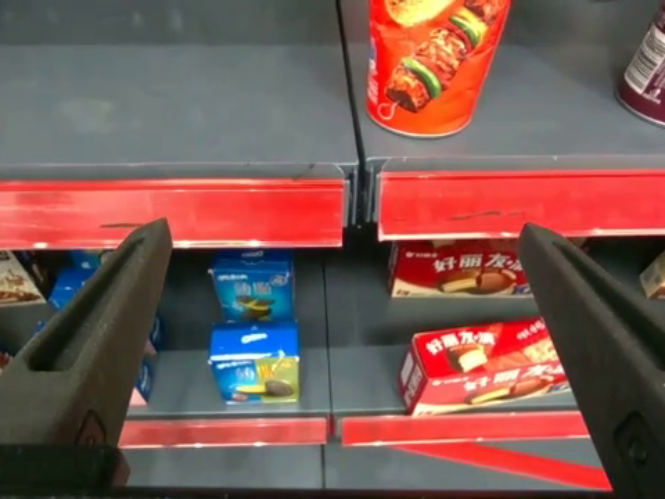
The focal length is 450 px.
Input: Is pixel 394,404 nearer to the camera than pixel 129,140, or the other way round?
Options: pixel 394,404 | pixel 129,140
Output: pixel 129,140
Input: What's the 3D distance pixel 147,29 to pixel 166,311?
Options: 20.0 cm | 42.2 cm
Output: 42.2 cm
Input: Check whether the distance from the camera to pixel 166,311 is below 200 cm.
Options: No | Yes
Output: Yes
Input: I'm trying to figure out how much farther back pixel 543,377 is than pixel 252,82. Any idea?
Options: 48.8 cm | 92.2 cm | 25.9 cm
Output: 25.9 cm
